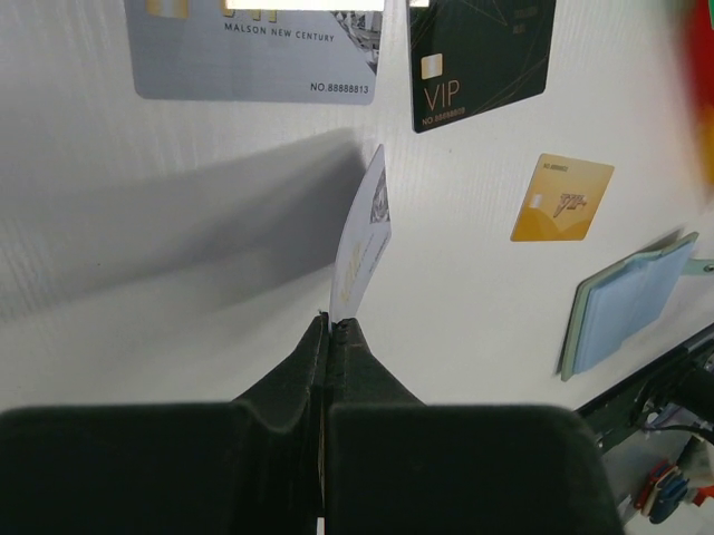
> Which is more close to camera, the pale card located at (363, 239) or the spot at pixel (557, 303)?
the pale card located at (363, 239)
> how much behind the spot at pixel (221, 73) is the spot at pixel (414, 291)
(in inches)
3.9 inches
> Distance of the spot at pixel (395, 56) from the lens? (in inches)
6.7 inches
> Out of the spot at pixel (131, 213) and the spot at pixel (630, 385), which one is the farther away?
the spot at pixel (630, 385)
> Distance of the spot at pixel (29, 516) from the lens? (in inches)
1.1 inches
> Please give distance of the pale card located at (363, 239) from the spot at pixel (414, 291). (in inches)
3.4 inches
